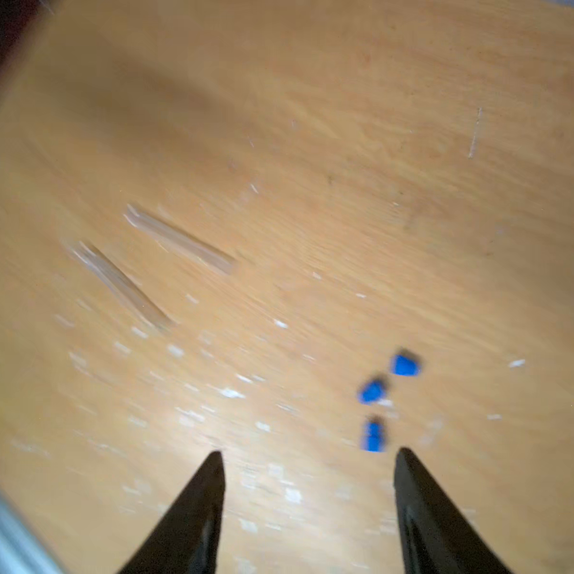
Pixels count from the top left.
- what is distance of the small blue stopper at column 405, row 367 to the camera
Options: 277 millimetres | 138 millimetres | 558 millimetres
- 277 millimetres
- For alignment with the small blue stopper at column 405, row 367, would you move the gripper left or right?
Options: left | right
- right
